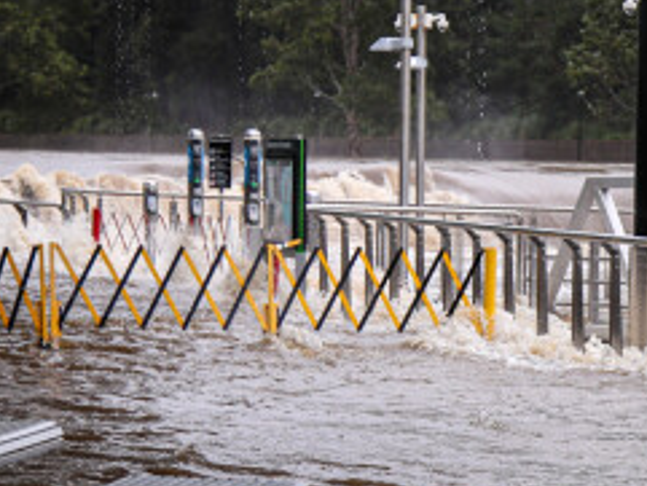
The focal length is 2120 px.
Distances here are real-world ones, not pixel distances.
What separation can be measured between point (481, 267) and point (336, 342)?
7.39 feet

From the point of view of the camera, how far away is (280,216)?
22.1 metres

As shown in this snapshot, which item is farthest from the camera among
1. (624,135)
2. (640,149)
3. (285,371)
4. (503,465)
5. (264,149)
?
(624,135)

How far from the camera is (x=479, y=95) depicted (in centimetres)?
7697

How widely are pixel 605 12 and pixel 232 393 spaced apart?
57165 mm

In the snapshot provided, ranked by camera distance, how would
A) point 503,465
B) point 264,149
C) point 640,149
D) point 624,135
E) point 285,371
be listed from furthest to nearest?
point 624,135 → point 264,149 → point 640,149 → point 285,371 → point 503,465

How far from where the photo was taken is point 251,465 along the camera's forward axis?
33.8 feet

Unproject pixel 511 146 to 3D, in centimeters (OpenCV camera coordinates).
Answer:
(655, -337, 7389)

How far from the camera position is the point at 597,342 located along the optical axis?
1576 centimetres

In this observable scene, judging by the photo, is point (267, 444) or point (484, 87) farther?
point (484, 87)

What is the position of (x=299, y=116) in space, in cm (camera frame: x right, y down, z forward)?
(-86, -459, 7802)

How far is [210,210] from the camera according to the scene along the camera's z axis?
39395mm

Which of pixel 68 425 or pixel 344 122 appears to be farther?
pixel 344 122

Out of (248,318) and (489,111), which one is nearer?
(248,318)

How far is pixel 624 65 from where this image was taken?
6935 cm

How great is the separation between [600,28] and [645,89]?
168ft

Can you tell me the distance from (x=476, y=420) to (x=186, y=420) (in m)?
1.66

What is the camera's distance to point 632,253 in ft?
49.9

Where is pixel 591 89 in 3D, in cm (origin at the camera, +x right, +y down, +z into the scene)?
(895, -511, 7069)

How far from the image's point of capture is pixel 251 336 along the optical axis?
1787 centimetres

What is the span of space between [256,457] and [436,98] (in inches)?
2595

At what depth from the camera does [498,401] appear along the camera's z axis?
13.1 m

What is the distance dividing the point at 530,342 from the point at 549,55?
58451mm
